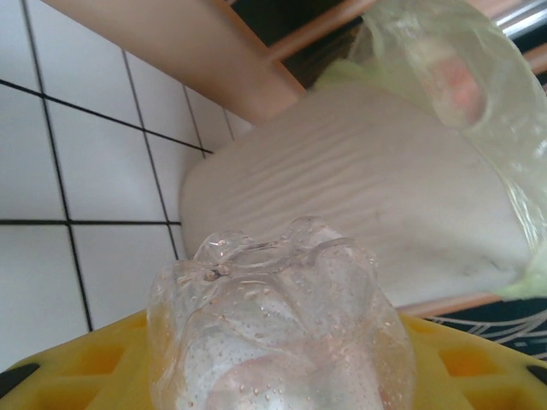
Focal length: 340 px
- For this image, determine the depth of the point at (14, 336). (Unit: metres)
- Depth: 0.178 m.
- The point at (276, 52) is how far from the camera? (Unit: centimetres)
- Close to 48.2 cm.
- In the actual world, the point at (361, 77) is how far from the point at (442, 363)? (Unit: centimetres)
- My estimate is 24.9 cm.
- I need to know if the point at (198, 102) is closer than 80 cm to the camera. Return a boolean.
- true
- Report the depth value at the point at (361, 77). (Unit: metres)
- That's 0.271 m.
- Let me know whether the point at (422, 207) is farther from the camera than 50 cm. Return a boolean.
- false
